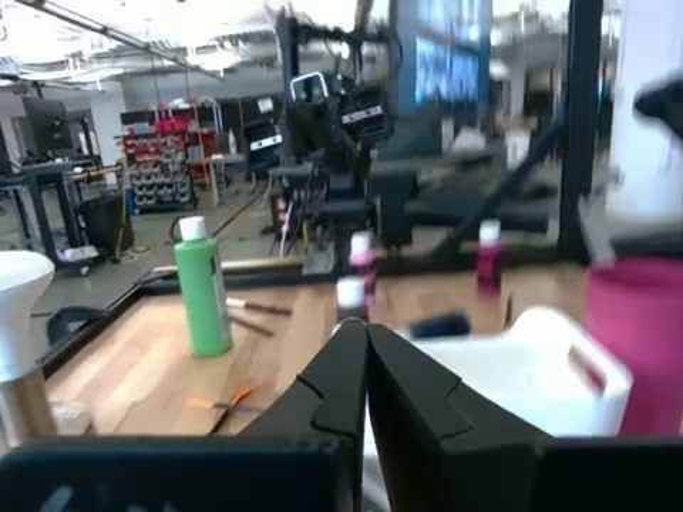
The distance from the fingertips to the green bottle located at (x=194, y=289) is 369 mm.
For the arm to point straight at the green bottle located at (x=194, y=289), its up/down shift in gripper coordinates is 126 mm down.
